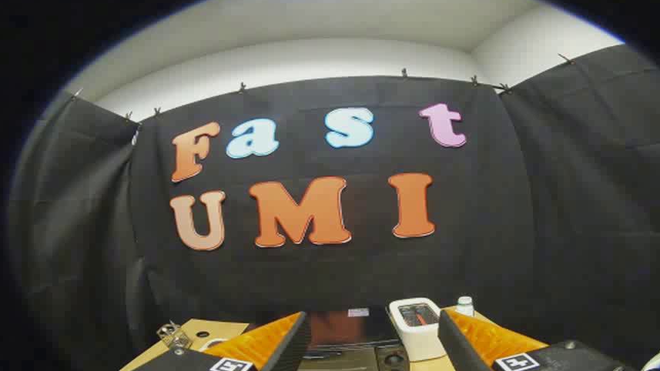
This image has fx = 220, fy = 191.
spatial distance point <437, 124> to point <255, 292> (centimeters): 105
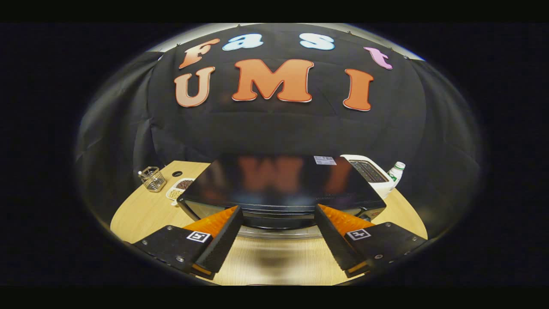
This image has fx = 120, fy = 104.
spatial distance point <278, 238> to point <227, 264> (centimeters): 12
